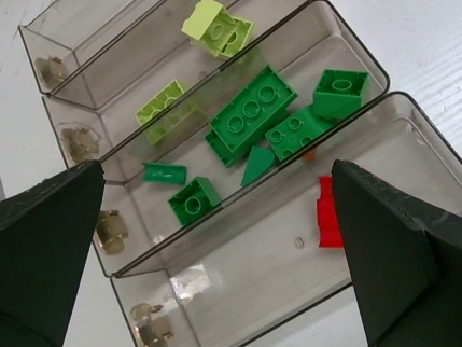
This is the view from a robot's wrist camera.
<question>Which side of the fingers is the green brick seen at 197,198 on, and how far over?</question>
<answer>left by 1.8 centimeters</answer>
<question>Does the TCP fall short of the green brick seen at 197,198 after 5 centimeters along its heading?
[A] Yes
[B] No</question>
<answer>[A] Yes</answer>
